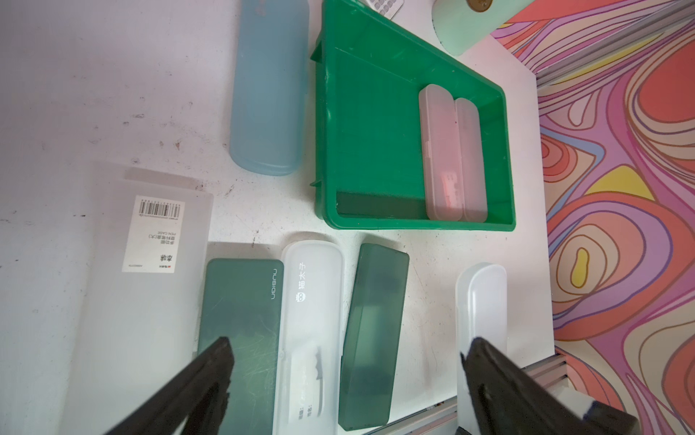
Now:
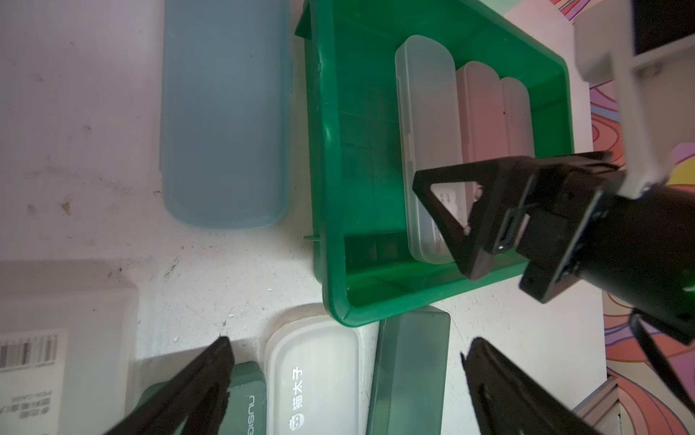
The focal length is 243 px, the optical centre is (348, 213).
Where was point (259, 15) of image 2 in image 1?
[290, 46]
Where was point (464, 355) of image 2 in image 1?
[423, 297]
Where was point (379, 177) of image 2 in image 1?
[361, 156]
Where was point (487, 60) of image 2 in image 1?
[443, 84]
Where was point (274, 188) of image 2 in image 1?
[293, 150]
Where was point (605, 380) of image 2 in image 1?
[553, 354]
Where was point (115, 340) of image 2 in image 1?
[205, 216]
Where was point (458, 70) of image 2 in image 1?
[421, 90]
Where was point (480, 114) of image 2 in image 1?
[438, 121]
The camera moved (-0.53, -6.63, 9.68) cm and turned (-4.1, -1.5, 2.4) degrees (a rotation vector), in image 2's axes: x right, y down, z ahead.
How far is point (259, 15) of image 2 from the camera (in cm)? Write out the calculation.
In image 1: (290, 46)
Lens distortion: small, but non-square pixels can throw off triangulation
Depth by eye ≈ 16.7 cm
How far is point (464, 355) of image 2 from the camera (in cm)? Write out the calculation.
In image 1: (423, 297)
Lens distortion: small, but non-square pixels can throw off triangulation
Depth by eye ≈ 28.5 cm
